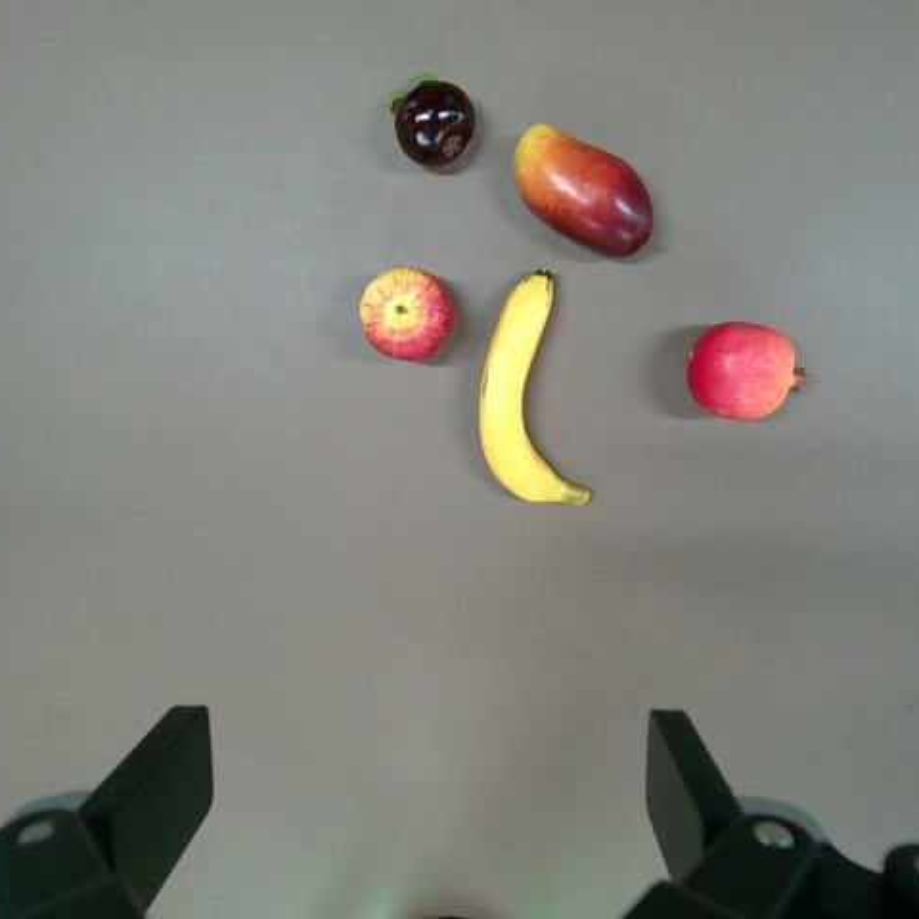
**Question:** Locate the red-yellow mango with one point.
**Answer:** x=584, y=190

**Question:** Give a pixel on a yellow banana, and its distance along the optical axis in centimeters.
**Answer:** x=514, y=389, 58.8 cm

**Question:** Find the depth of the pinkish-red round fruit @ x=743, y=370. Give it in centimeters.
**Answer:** About 53.8 cm.

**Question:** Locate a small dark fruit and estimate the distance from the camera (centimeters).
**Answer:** x=433, y=121, 54.3 cm

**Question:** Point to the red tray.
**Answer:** Not visible.

